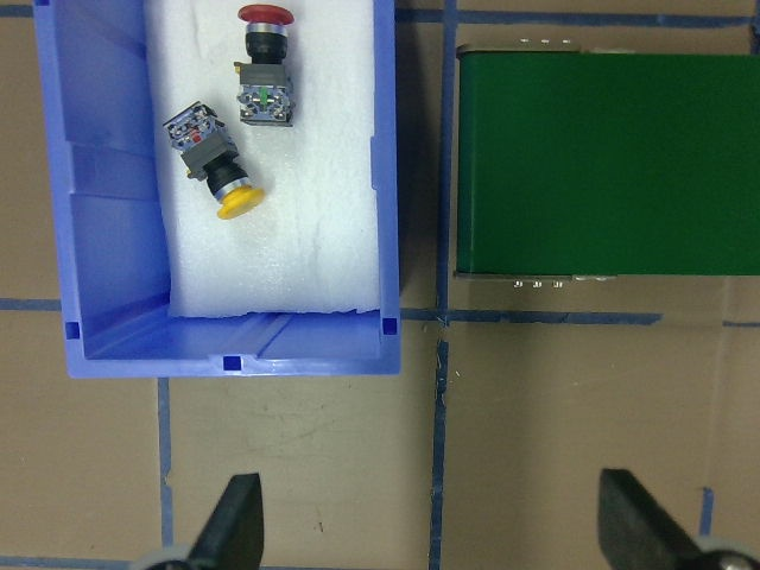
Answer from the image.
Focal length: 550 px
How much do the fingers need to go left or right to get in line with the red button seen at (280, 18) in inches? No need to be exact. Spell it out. Left by three inches.
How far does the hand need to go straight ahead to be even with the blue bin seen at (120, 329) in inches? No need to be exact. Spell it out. Eight inches.
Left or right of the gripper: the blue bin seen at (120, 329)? Left.
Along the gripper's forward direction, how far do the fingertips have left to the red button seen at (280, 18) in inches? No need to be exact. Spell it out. Ten inches.
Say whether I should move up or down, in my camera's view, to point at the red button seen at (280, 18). Up.
